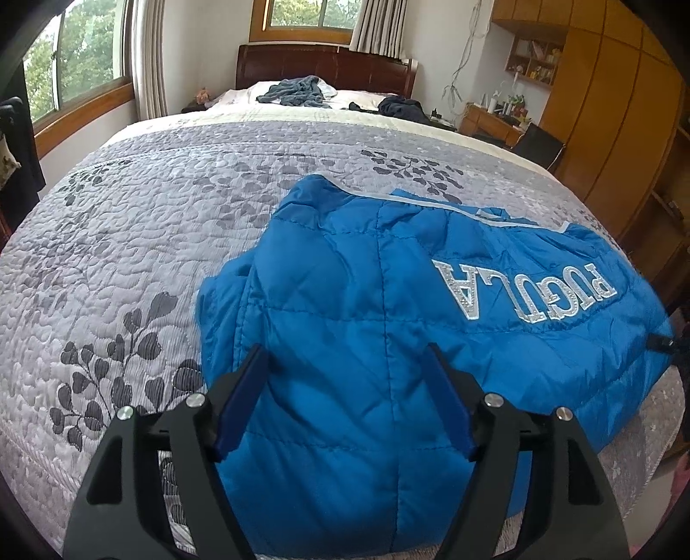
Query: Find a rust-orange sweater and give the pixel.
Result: not found
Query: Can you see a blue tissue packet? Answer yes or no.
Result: no
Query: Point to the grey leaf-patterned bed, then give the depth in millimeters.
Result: [129, 241], 199 mm
